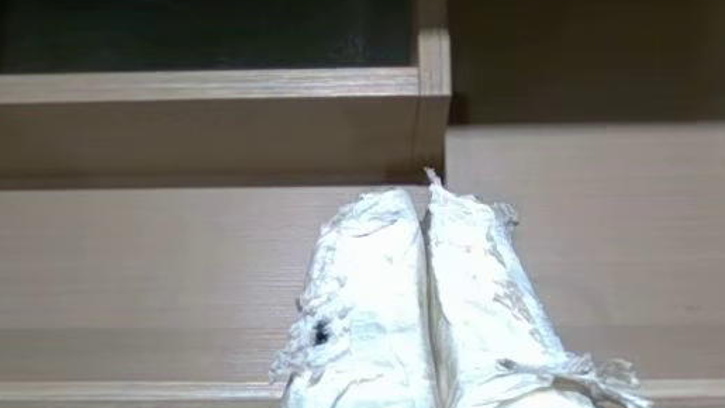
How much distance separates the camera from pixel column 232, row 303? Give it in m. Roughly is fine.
0.60 m
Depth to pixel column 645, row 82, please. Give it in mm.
644 mm
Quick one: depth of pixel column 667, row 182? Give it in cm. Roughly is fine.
62 cm
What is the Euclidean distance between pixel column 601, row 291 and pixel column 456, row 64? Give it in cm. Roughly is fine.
19 cm
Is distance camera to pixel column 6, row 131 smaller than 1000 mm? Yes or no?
yes
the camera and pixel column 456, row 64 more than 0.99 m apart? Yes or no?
no
